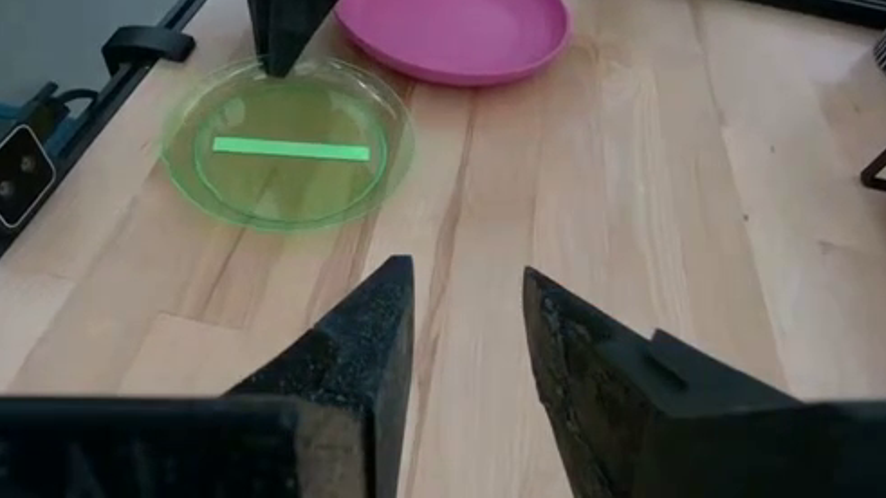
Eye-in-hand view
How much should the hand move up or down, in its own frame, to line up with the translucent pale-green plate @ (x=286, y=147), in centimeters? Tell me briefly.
Shift 5.8 centimetres down.
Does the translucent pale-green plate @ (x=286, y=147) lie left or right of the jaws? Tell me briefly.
Looks like left.
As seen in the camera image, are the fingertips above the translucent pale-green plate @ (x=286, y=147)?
No.
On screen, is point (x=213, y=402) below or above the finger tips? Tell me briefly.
In the 2D image, point (x=213, y=402) is below the finger tips.
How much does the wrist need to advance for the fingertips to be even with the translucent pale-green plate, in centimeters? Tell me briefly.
26.1 centimetres along the approach axis.
